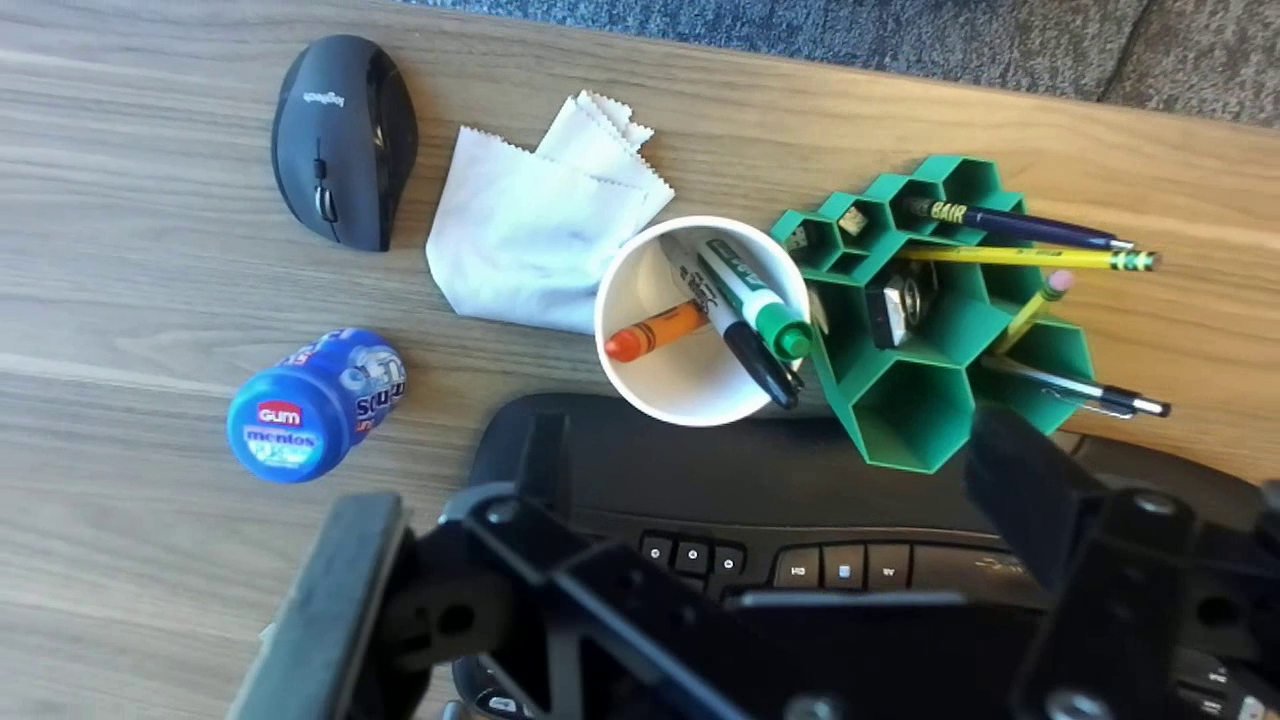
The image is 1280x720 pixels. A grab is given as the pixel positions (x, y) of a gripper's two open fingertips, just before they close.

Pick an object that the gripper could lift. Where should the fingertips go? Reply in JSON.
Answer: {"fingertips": [[285, 65], [424, 181]]}

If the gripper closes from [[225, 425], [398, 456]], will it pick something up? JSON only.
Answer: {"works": true}

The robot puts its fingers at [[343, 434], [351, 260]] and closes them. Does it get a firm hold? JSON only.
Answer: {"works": false, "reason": "finger_hits_object"}

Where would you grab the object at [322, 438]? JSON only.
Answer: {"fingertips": [[262, 347], [363, 469]]}

